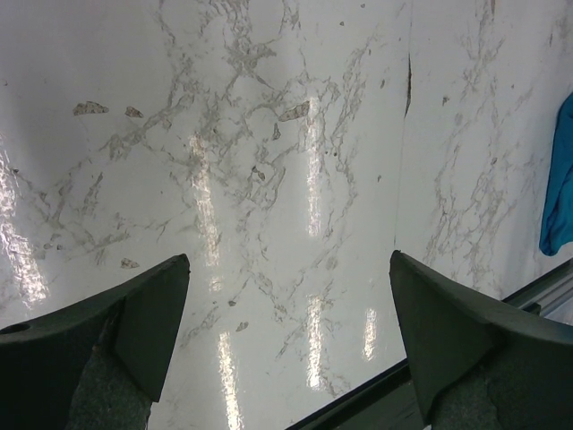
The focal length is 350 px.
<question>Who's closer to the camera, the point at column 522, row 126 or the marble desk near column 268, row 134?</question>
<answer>The marble desk near column 268, row 134.</answer>
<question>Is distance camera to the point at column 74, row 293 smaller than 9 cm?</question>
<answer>No.</answer>
